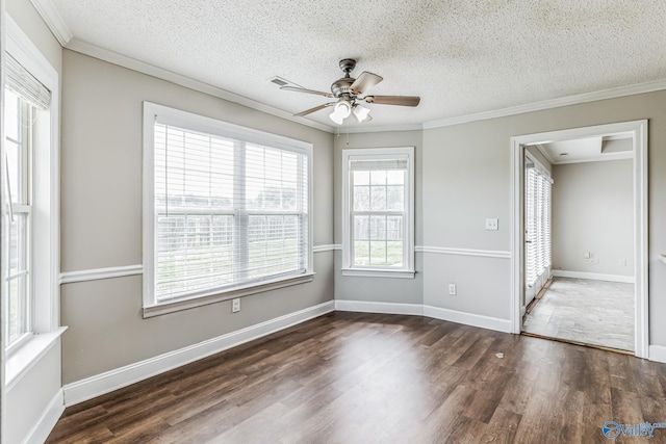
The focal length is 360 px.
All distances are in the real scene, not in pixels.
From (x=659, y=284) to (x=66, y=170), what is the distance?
4700mm

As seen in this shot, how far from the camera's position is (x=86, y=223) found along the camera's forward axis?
7.97 ft

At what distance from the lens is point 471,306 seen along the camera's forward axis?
408 centimetres

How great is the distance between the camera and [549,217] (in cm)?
680

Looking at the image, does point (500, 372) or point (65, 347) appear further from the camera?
point (500, 372)

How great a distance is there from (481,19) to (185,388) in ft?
10.3

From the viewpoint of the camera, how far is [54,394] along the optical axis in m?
2.19

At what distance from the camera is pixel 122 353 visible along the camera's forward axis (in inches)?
102

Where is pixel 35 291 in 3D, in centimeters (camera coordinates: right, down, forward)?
(-177, 42, 212)

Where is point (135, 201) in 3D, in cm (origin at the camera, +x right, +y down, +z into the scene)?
(-149, -16, 268)

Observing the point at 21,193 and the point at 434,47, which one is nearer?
the point at 21,193

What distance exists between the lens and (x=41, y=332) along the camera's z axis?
6.99 feet

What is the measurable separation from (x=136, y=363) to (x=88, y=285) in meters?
0.70

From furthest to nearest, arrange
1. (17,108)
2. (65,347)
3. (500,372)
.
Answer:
(500,372), (65,347), (17,108)

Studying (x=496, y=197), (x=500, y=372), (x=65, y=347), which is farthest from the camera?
(x=496, y=197)

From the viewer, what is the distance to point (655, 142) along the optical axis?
306cm

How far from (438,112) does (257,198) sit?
7.21 ft

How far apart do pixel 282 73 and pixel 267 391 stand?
8.02ft

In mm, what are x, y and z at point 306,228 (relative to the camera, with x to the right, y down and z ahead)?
(-317, 75, 4242)

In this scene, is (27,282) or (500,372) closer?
(27,282)

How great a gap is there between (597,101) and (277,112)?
10.2 ft

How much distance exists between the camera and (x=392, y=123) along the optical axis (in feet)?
14.3

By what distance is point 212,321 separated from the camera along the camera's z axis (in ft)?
10.6
